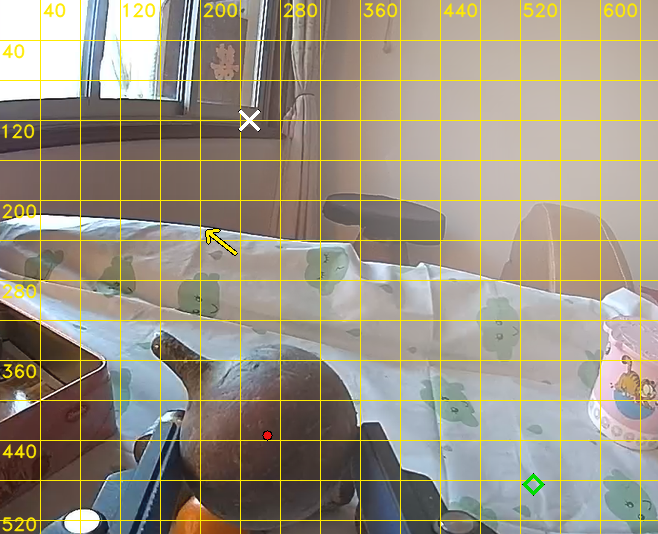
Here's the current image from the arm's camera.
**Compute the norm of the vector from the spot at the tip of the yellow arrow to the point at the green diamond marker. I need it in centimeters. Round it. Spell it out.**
thirty-nine centimetres

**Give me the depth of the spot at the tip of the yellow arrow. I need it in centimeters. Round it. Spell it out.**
forty-seven centimetres

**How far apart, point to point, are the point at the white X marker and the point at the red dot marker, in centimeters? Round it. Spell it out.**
two hundred thirty-one centimetres

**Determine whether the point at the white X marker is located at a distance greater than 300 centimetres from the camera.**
no

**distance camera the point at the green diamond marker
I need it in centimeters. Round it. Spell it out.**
twenty-five centimetres

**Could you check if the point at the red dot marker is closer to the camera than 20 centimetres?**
yes

